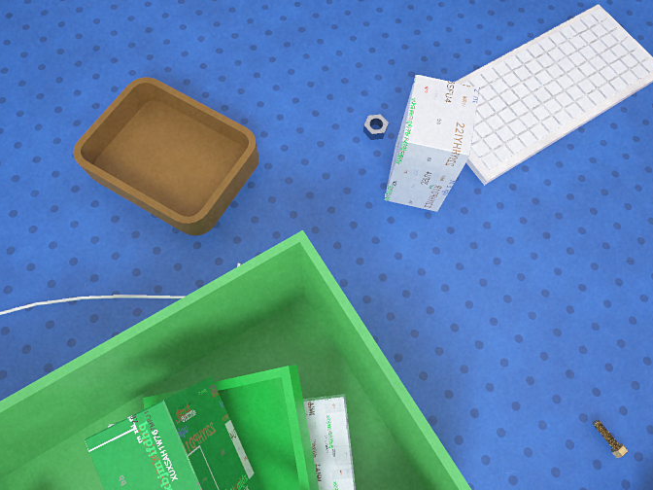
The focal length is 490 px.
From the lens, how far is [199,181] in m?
0.558

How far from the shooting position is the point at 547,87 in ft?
1.957

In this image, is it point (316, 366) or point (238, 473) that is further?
point (316, 366)

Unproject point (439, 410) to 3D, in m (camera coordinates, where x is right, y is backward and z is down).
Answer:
(0.113, -0.482, 0.165)

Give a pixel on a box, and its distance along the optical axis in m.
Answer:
(431, 142), 0.438 m

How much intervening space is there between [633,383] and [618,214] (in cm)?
19.2

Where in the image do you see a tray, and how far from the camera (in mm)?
(168,155), 569 mm

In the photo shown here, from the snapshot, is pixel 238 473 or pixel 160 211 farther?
pixel 160 211

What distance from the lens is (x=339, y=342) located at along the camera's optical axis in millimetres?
458

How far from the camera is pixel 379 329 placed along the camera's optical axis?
1.667 ft

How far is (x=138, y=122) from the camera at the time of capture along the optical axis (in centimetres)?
58.3

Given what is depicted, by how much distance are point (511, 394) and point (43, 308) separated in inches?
19.17

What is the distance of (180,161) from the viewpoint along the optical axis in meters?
0.566

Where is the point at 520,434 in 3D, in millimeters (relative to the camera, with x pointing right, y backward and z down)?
(192, -476, 187)

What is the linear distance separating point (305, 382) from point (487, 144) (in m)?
0.341

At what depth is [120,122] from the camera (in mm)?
569

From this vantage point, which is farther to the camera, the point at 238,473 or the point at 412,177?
the point at 412,177

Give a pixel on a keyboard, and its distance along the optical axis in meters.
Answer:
(553, 88), 0.596 meters

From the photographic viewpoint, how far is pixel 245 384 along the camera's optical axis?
370 mm

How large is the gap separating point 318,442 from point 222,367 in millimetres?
142
